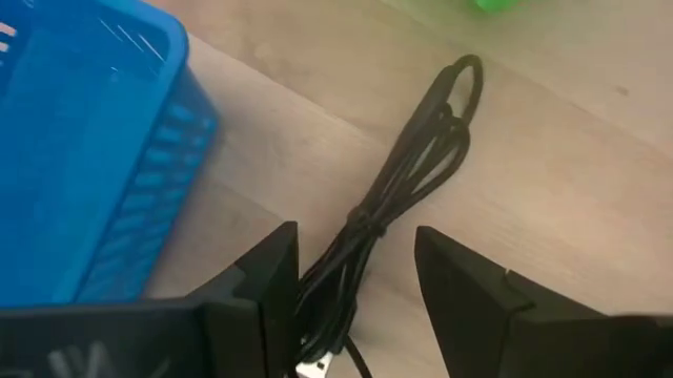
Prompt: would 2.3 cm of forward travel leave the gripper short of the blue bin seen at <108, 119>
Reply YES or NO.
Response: YES

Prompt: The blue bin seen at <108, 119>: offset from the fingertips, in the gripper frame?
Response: left: 10.5 cm, then up: 3.3 cm, then forward: 4.6 cm

